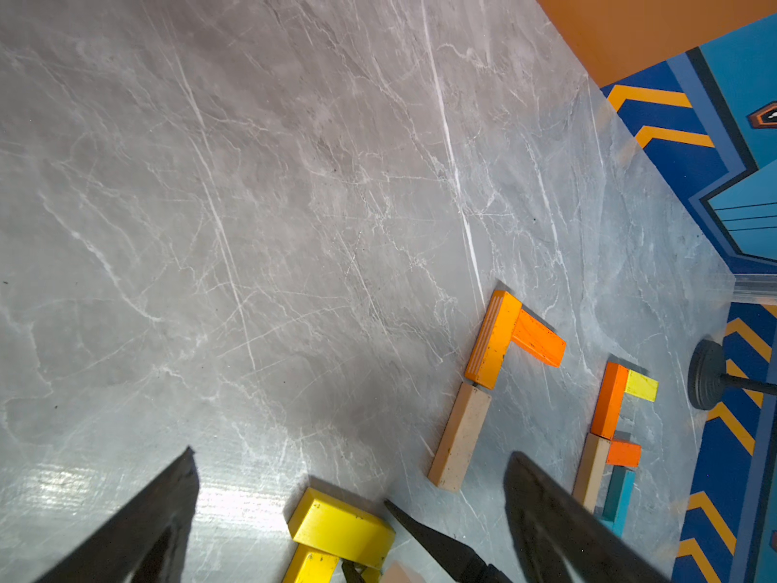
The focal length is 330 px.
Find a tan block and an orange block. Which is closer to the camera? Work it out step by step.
Tan block: pixel (472, 402), depth ≈ 30.1 cm
Orange block: pixel (615, 373), depth ≈ 42.1 cm
Compare the depths: 30.1 < 42.1
Closer to the camera: tan block
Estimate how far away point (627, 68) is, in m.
0.377
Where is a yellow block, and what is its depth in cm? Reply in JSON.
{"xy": [327, 525], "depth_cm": 23.9}
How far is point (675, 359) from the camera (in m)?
0.528
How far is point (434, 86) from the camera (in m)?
0.279
